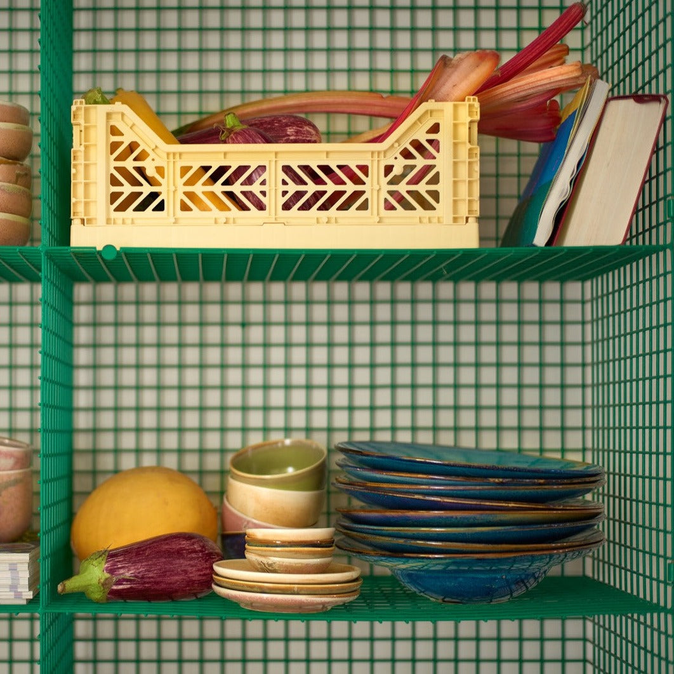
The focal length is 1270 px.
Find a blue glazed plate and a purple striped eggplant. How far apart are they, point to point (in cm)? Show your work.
Blue glazed plate: at (475, 532), depth ~ 122.7 cm
Purple striped eggplant: at (148, 569), depth ~ 124.8 cm
Difference across the image ~ 32.2 cm
Depth difference = 124.8 - 122.7 = 2.1 cm
Total distance = sqrt(difference across the image**2 + depth difference**2) = sqrt(32.2**2 + 2.1**2) = 32.3 cm
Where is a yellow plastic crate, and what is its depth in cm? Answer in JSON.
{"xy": [280, 191], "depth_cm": 127.8}
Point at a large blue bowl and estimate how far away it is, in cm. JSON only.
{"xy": [469, 570], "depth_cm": 124.4}
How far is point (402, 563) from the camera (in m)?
1.24
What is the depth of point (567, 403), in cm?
150.5
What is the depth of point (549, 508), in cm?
123.6
